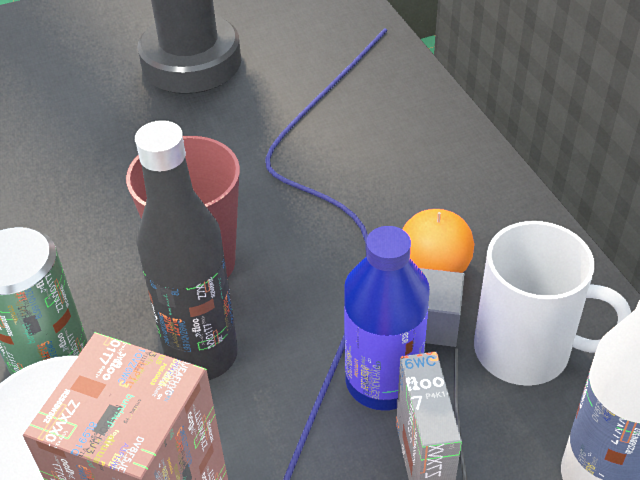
In this image, the surface at [166, 141] is behind the surface at [147, 458] by roughly 12 cm.
The z-distance from the camera to the box at [426, 420] is 61 cm.
Between the can at [35, 302] and the surface at [404, 15], the greater distance from the camera belongs to the surface at [404, 15].
The surface at [624, 173] and the bottle at [183, 257] differ in depth, and the closer of them is the bottle at [183, 257].
The surface at [227, 268] has a depth from the camera of 81 cm.
The nearer to the camera, of the surface at [571, 33] and the surface at [218, 319], is the surface at [218, 319].
